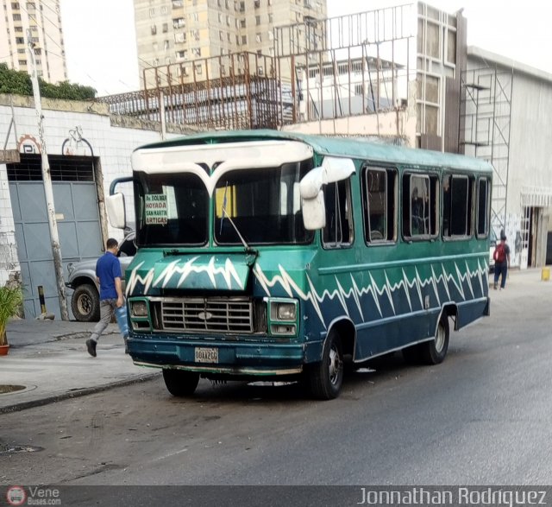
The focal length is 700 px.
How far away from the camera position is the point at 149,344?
8.05 meters

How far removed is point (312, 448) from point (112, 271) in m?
6.51

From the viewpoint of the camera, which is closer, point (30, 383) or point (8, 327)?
point (30, 383)

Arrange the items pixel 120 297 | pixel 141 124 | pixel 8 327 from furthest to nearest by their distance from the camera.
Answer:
1. pixel 141 124
2. pixel 8 327
3. pixel 120 297

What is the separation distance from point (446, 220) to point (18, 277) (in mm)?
10435

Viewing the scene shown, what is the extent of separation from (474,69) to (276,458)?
30558 millimetres

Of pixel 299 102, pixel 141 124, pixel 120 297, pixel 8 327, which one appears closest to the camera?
pixel 120 297

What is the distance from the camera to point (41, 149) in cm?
1638

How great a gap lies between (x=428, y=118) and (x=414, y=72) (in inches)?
82.9

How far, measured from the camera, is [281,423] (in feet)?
23.4

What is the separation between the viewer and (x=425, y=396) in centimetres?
834

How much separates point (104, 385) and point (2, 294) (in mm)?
3865

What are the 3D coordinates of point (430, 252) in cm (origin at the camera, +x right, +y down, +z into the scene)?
(228, -1, 1035)

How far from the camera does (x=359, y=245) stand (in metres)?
8.60

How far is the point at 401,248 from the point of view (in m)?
9.55

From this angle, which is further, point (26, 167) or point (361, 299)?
point (26, 167)

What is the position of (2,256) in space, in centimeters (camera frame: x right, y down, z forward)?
(-635, 8, 1627)

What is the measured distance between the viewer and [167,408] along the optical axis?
805 cm

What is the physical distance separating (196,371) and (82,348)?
5785 mm

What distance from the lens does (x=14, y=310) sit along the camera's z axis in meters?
12.8

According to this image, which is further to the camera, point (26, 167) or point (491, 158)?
point (491, 158)

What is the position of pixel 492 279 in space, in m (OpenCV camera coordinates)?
(8.96, 1.07, 29.00)

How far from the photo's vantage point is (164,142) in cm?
820
